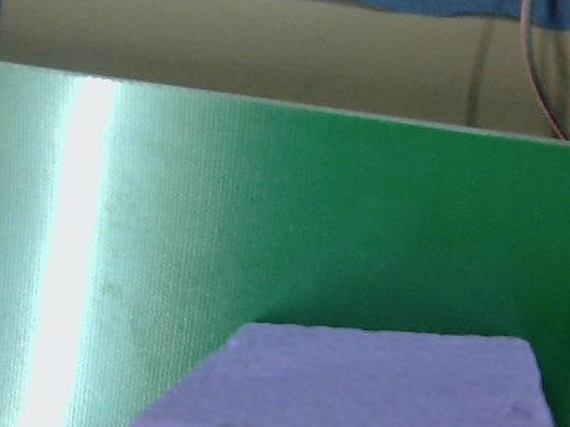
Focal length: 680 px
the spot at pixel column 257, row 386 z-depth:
11.3 cm
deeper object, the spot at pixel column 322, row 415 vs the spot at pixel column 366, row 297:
the spot at pixel column 366, row 297
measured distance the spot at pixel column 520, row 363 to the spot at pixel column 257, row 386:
5.1 cm
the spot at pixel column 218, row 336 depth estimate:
15.4 cm
